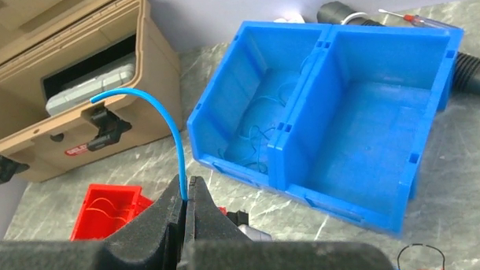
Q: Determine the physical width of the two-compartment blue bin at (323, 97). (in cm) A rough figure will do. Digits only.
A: 30
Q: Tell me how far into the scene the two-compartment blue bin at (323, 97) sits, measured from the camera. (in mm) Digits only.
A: 488
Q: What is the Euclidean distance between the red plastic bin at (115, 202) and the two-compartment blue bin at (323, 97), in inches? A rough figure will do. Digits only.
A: 16
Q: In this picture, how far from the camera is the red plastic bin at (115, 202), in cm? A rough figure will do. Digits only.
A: 61
